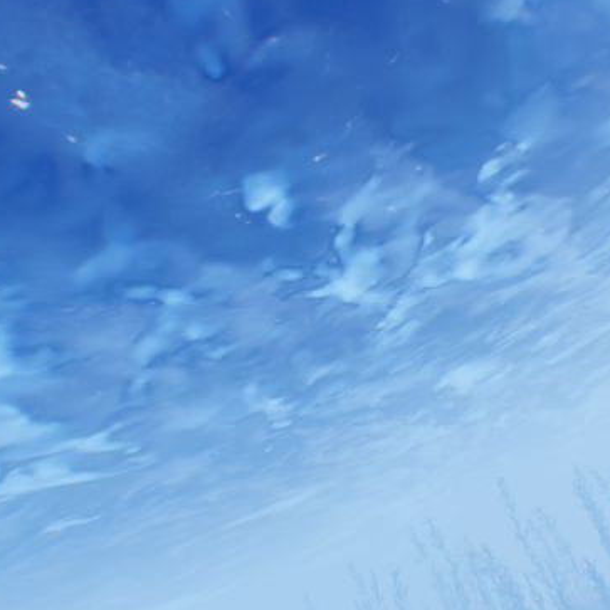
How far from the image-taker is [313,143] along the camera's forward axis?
10486 millimetres

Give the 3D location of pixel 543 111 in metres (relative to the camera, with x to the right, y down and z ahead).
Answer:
(5.49, -4.44, 11.64)

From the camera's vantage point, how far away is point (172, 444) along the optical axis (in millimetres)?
20468

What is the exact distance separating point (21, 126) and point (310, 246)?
635cm

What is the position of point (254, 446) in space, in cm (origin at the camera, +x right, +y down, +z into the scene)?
(-199, 606, 2367)

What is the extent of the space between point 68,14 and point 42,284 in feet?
18.6

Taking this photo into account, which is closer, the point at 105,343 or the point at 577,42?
the point at 577,42

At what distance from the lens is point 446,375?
24753mm

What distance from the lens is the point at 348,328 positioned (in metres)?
17.4

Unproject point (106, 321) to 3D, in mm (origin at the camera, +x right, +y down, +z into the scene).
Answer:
(-4429, 385, 13182)

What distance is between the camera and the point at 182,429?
19645mm

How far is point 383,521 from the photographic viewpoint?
58789 millimetres

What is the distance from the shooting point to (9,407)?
14.9 meters

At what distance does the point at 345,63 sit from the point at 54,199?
547 centimetres

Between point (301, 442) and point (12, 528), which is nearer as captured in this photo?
point (12, 528)

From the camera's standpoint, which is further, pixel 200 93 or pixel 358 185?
pixel 358 185

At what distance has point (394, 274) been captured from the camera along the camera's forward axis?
1554 centimetres

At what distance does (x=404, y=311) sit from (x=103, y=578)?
27.0 meters

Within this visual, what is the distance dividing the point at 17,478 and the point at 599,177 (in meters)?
20.1

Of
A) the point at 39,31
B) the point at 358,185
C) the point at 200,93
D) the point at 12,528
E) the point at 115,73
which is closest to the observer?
the point at 39,31

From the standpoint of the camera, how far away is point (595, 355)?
3169 cm

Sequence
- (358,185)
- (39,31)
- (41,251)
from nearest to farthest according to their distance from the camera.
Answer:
1. (39,31)
2. (41,251)
3. (358,185)

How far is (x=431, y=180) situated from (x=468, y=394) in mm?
18997
